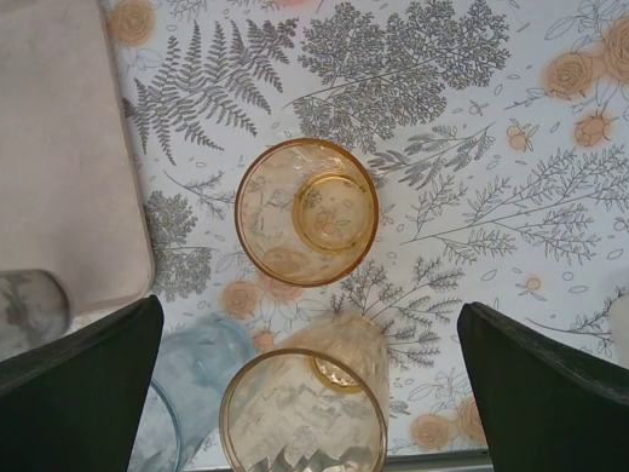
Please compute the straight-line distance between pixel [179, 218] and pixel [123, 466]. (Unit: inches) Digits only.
11.0
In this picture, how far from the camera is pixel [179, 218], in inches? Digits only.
15.1
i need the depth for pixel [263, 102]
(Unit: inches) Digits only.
14.2
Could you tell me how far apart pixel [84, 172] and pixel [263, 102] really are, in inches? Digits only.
6.5
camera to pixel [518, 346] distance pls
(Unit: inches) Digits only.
4.2
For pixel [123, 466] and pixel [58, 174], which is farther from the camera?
pixel [58, 174]
